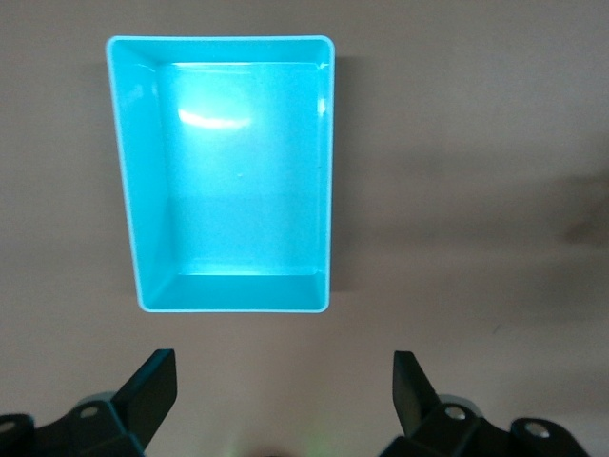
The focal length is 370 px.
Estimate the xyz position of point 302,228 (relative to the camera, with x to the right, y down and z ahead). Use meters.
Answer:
(-0.008, -0.005, 0.545)

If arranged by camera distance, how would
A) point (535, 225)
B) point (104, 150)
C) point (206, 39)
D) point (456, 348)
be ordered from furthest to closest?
point (456, 348) → point (535, 225) → point (104, 150) → point (206, 39)

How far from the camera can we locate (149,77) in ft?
1.55

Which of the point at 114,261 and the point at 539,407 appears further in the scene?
the point at 539,407

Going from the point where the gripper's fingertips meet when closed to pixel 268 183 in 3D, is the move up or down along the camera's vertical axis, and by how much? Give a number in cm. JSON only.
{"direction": "up", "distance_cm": 13.2}

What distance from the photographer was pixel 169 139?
0.51m

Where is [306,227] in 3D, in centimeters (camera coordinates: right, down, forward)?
(-0.1, -0.8, 54.5)

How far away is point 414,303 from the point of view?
58.0cm

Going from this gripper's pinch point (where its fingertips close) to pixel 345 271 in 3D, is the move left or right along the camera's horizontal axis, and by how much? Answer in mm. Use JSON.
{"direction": "right", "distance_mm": 69}

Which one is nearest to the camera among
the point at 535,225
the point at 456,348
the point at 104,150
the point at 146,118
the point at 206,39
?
the point at 206,39

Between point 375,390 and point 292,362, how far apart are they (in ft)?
0.50

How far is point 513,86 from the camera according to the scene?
19.44 inches

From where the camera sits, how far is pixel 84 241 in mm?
547

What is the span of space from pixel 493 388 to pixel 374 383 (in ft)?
0.68

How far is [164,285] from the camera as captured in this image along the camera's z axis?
20.65 inches

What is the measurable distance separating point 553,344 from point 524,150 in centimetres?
32.8

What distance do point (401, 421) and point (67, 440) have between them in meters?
0.11

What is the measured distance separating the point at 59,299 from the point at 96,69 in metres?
0.35

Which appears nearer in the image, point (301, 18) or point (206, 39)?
point (206, 39)

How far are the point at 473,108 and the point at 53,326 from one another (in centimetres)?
71.4

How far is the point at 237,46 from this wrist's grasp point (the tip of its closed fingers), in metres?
0.38

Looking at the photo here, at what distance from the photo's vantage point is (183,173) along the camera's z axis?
0.52 m

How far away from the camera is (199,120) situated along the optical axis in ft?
1.65

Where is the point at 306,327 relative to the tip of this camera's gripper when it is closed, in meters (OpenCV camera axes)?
(0.009, 0.089, 0.426)

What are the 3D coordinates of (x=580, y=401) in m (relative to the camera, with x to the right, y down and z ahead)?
(0.476, 0.294, 0.637)

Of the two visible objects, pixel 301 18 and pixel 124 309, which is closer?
pixel 301 18

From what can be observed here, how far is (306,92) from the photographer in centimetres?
49.3
